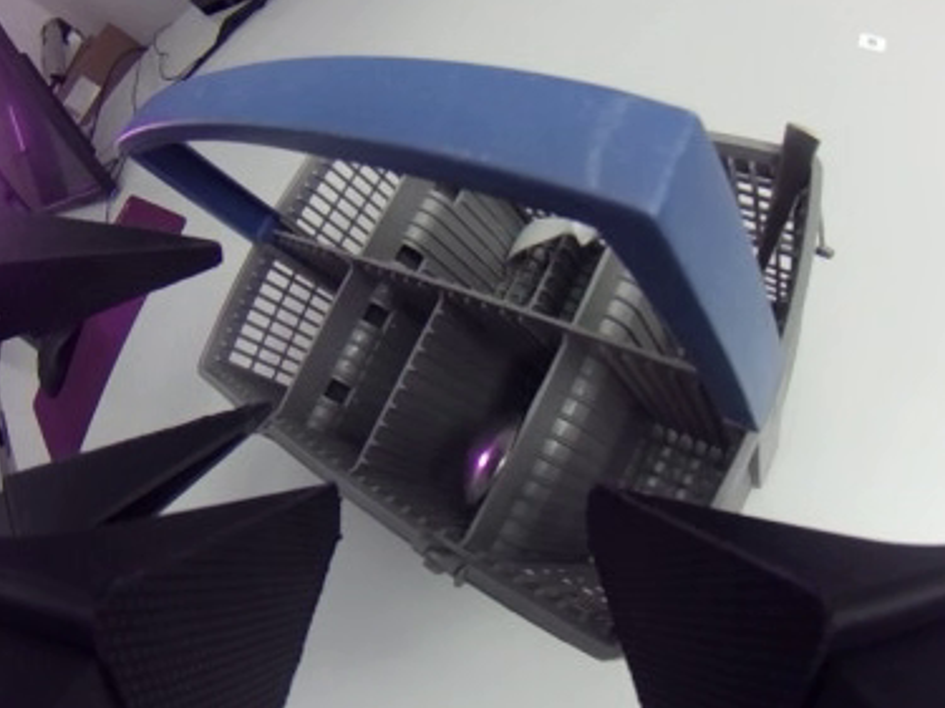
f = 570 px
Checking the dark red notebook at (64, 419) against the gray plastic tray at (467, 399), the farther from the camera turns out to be the dark red notebook.
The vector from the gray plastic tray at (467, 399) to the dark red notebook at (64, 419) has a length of 632 millimeters.
